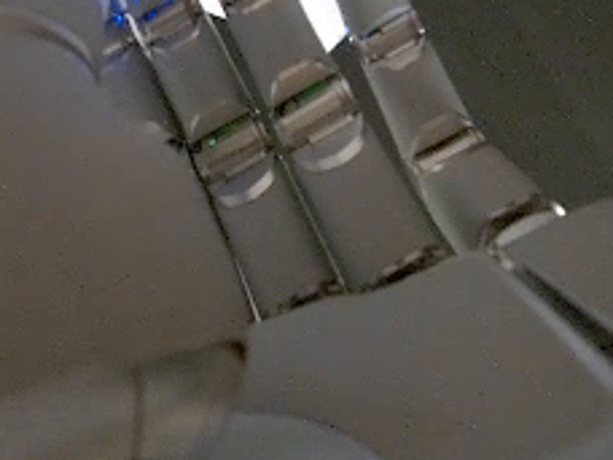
Which is at a greater distance from the camera, the point at (501, 6) or the point at (506, 143)? Answer in JSON. Answer: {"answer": "point at (506, 143)"}
How far into the scene is the point at (555, 119), counting from the camera? I need it in cm. A rough figure will do. Answer in JSON. Answer: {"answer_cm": 55}
Camera distance of the point at (501, 68)? I need it in cm. A rough figure will do. Answer in JSON. Answer: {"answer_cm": 54}
Looking at this photo, is the point at (557, 103) farther from the camera than the point at (582, 9)? Answer in JSON. Answer: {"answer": true}
For the log: distance between the point at (557, 103) and the point at (501, 68)? I need it in cm. A rough figure will do. Answer in JSON. Answer: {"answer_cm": 5}
